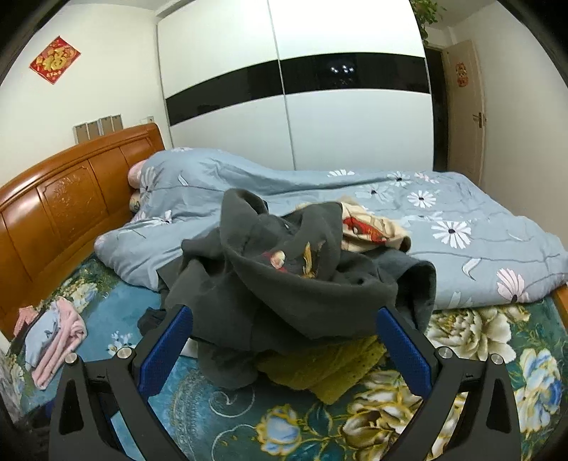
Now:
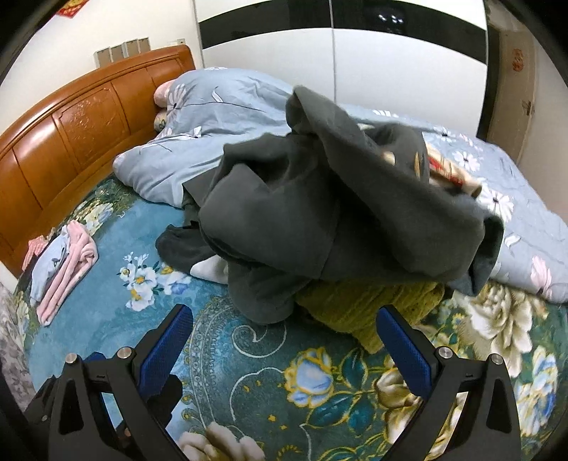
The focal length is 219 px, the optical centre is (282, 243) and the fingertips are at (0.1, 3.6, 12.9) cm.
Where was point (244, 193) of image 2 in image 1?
[192, 289]
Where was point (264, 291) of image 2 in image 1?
[221, 363]
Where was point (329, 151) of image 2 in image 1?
[234, 264]
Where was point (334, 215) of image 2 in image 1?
[254, 302]
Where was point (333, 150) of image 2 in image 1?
[235, 264]
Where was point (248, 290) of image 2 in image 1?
[211, 363]
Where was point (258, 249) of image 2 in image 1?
[205, 331]
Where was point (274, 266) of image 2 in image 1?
[217, 344]
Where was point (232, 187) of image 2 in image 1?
[185, 285]
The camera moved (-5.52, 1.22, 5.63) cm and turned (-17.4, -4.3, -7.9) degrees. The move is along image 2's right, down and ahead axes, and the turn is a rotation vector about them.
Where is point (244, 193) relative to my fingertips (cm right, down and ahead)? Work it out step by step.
Match in image 1: (192, 289)
Lens distortion: too large to triangulate
Depth ~ 19.8 cm
Right of the camera ~ -3.6 cm
Down from the camera ~ -4.7 cm
Offset = (right, down, depth) - fingertips = (-3.6, -4.7, 19.8) - (0.1, 3.6, 12.9) = (-3.7, -8.3, 6.9) cm
If I closed now, would that point be between the fingertips? no
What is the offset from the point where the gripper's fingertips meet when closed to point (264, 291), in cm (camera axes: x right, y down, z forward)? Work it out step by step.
Match in image 1: (221, 363)
Lens distortion: too large to triangulate
Depth ~ 25.4 cm
Right of the camera ~ -2.2 cm
Down from the camera ~ 5.8 cm
Offset = (right, down, depth) - fingertips = (-2.2, 5.8, 25.4) - (0.1, 3.6, 12.9) = (-2.3, 2.2, 12.5) cm
If I closed now, would that point be between the fingertips? no
